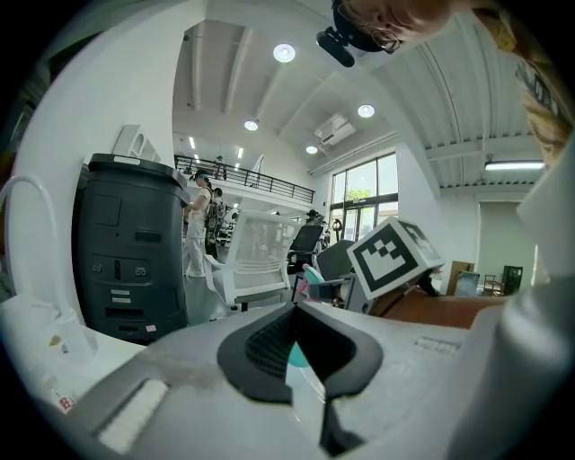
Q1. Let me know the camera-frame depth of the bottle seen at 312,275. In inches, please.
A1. Approximately 10.1 in.

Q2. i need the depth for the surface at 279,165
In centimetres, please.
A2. 582.3 cm from the camera.

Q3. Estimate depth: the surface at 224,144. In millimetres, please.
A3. Its depth is about 4652 mm.

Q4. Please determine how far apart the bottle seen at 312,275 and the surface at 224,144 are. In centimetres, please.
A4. Estimated: 630.7 cm.

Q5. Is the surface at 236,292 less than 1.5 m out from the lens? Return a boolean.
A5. true

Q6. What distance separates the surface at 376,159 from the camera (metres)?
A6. The depth is 4.097 m.

